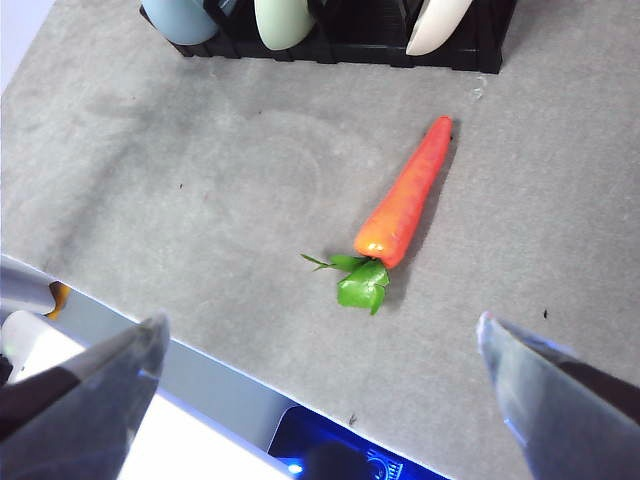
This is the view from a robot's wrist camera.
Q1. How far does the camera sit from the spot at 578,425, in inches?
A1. 3.6 in.

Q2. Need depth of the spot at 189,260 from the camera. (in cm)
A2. 47.2 cm.

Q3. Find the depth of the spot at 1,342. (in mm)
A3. 549 mm.

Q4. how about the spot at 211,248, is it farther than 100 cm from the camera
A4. No.

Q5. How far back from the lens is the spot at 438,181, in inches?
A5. 15.3 in.

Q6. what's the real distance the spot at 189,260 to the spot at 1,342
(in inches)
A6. 11.2 in.

